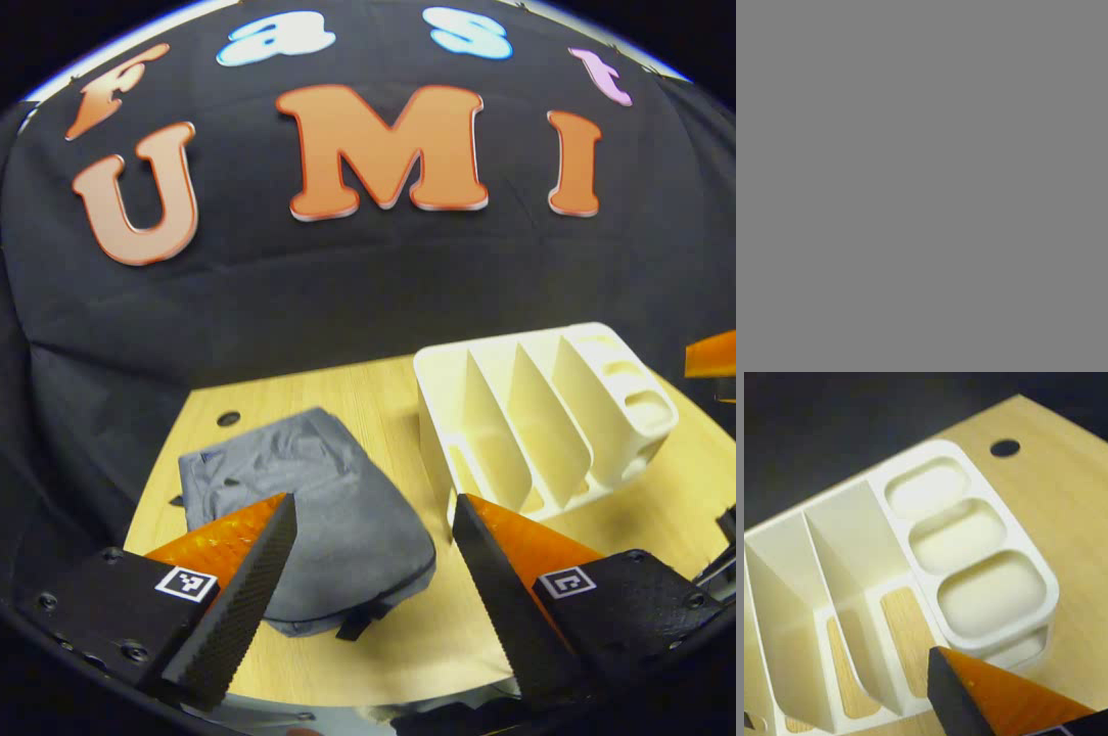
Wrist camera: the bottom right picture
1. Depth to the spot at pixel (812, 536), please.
396 mm
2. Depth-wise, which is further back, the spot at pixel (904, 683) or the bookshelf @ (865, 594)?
the bookshelf @ (865, 594)
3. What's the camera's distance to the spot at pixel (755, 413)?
505 mm
